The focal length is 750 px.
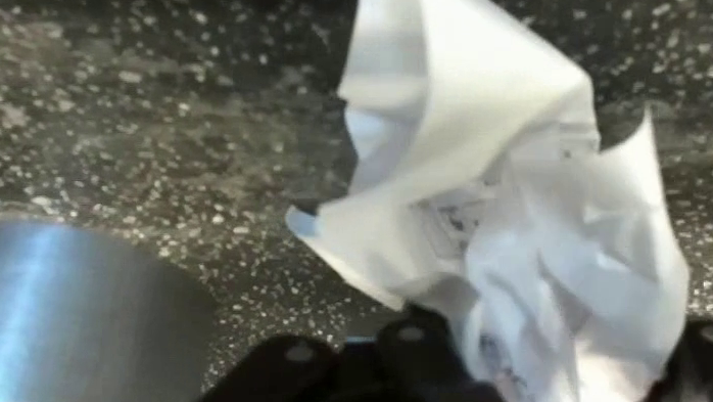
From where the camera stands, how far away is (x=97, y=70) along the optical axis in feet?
0.487

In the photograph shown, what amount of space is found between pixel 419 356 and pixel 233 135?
0.068 m

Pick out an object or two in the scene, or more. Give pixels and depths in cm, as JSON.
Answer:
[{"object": "silver-grey tape roll", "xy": [54, 318], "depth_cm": 18.4}, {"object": "crumpled white paper wad", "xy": [508, 202], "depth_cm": 13.3}]

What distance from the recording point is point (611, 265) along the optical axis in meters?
0.127

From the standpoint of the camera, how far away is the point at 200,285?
0.219m

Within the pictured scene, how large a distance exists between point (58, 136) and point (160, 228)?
0.128 feet

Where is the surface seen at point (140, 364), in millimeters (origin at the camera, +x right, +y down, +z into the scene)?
(-53, 41, 188)

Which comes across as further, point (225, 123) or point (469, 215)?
point (225, 123)

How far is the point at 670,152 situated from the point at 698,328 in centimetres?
4.2

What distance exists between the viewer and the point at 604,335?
0.129m

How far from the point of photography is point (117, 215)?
192mm

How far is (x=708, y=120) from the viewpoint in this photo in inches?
5.70

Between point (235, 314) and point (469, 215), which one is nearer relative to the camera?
point (469, 215)

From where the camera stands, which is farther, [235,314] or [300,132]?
[235,314]

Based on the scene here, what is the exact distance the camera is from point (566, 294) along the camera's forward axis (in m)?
0.129

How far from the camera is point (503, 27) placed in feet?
0.392

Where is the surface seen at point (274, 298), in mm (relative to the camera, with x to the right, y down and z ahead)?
(-24, 29, 225)

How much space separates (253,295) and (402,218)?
3.84 inches
